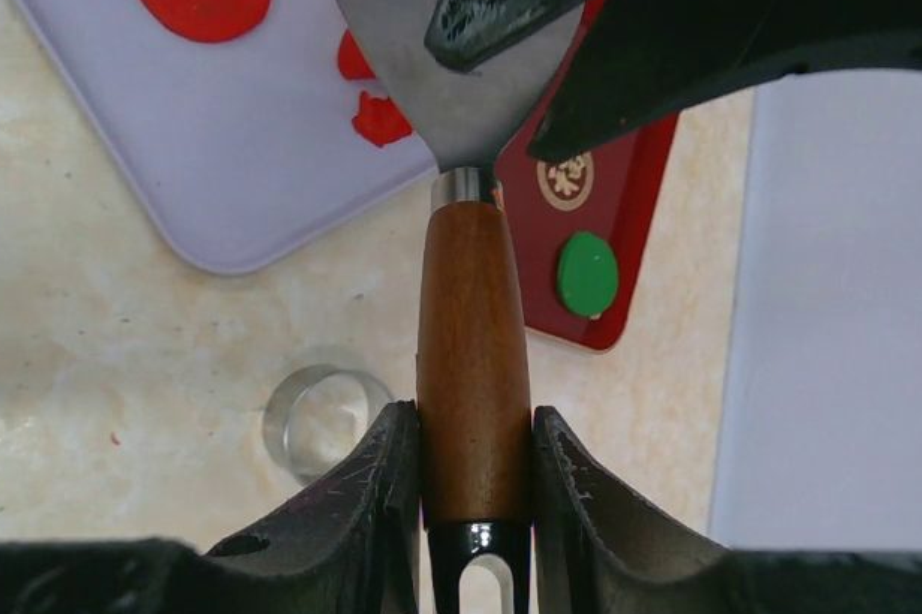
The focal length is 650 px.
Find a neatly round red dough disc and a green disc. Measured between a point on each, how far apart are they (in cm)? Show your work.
Neatly round red dough disc: at (211, 6), depth ≈ 30.9 cm
Green disc: at (585, 264), depth ≈ 48.4 cm
Offset in the image plane ≈ 22.9 cm
Depth offset = 48.4 - 30.9 = 17.5 cm
Straight-line distance = √(offset in the image plane² + depth offset²) = √(22.9² + 17.5²) = 28.8 cm
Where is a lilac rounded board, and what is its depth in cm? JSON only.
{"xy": [250, 166], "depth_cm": 33.4}
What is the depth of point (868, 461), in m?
0.555
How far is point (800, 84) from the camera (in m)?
0.602
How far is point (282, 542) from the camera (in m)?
0.079
